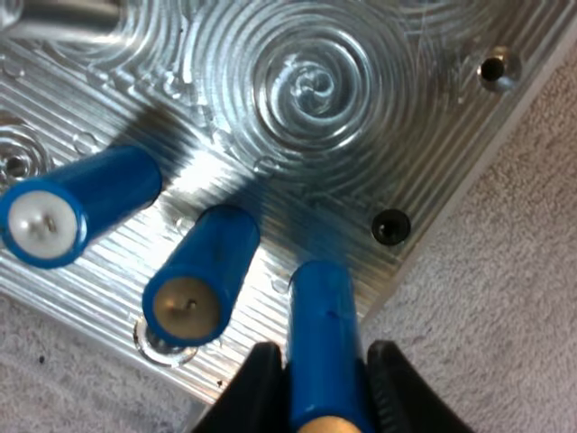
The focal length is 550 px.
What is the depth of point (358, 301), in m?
0.157
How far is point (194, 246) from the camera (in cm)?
12.0
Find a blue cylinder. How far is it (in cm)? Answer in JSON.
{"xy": [324, 316], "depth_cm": 12.0}
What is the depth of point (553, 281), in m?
0.212
